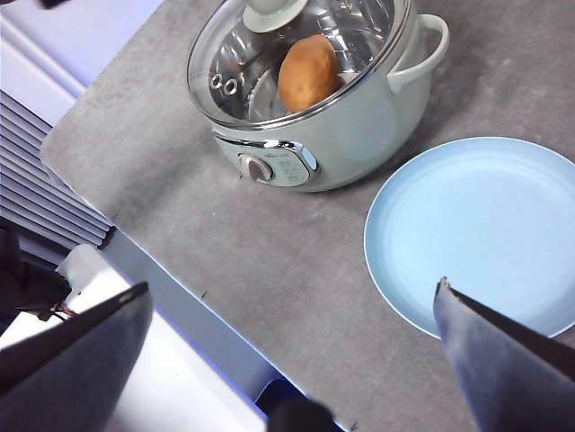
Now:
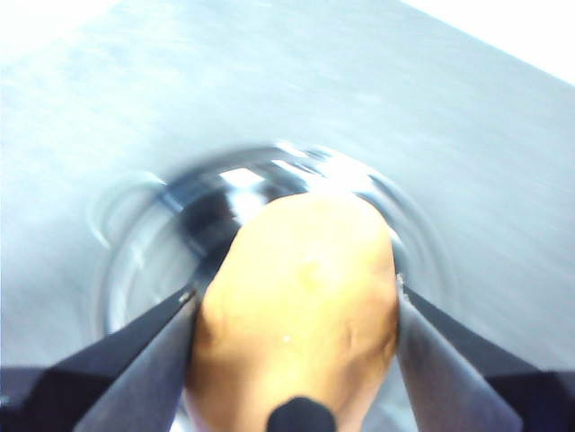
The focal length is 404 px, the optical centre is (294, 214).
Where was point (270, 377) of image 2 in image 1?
out of view
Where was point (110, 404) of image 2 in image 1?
on the gripper
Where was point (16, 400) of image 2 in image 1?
on the gripper
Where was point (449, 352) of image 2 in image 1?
on the gripper
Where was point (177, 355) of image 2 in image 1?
on the gripper
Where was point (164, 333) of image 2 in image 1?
on the gripper
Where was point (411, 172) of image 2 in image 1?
out of view
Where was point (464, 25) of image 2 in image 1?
out of view
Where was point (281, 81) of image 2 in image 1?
out of view
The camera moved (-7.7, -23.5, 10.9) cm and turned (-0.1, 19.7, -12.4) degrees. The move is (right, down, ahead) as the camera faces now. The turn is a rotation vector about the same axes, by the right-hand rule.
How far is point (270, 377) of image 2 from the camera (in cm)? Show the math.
Match in image 1: out of view, so can't triangulate
Estimated depth ≈ 8.9 cm
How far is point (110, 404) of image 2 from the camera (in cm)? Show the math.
Match in image 1: it moves with the camera, so can't triangulate
Estimated depth ≈ 8.0 cm
